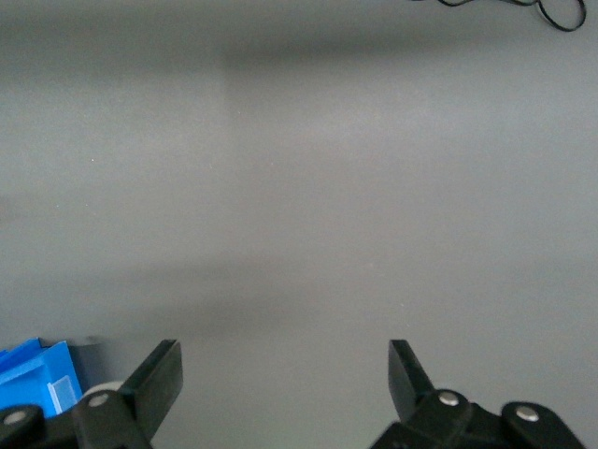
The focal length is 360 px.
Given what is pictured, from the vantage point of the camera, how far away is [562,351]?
60.3 cm

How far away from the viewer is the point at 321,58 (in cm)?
51.8

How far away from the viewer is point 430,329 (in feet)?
1.95

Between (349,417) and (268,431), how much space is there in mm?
143

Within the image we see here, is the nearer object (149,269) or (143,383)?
(143,383)

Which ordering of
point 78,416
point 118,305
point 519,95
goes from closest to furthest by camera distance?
point 78,416
point 519,95
point 118,305

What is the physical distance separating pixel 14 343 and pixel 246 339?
1.249 feet

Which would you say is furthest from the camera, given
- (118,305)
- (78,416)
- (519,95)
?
(118,305)

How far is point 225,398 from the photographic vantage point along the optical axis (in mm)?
610

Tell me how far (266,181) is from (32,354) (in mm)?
449

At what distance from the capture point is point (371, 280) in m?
0.58

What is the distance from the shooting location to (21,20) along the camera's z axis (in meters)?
0.50

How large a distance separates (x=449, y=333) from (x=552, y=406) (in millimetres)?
235

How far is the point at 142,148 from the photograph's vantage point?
1.760 ft

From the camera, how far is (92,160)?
21.20 inches

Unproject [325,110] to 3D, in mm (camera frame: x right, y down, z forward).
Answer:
(36, -169, 531)

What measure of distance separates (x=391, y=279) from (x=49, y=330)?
0.56m

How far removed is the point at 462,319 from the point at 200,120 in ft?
1.70

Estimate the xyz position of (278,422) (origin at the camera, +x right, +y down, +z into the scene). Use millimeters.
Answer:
(-39, 338, 619)

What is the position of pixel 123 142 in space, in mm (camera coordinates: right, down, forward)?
(-264, -124, 534)

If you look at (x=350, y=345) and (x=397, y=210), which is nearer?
(x=397, y=210)

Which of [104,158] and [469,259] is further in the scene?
[469,259]

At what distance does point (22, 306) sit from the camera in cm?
57.7
